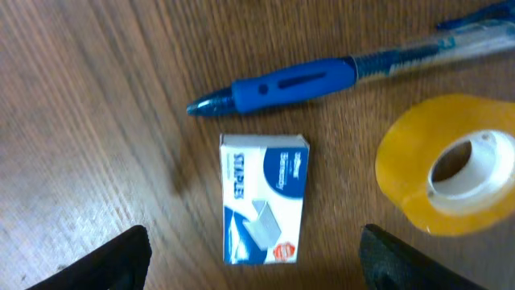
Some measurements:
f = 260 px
the blue pen at (478, 35) relative to the jaws, all three axes please
(in metres) Answer: right by 0.076 metres; up by 0.067 metres; forward by 0.026 metres
